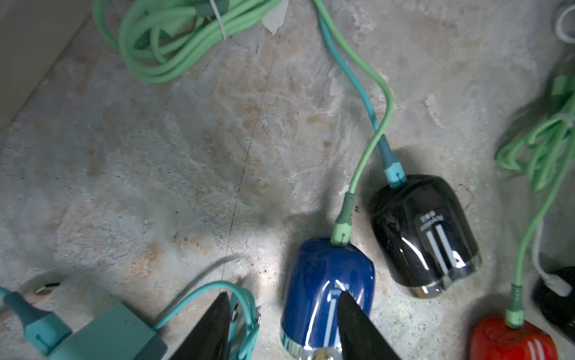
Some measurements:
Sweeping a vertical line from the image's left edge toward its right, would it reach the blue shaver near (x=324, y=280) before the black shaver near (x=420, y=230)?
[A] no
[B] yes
[B] yes

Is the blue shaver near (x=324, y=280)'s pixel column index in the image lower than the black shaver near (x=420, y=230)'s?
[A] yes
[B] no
[A] yes

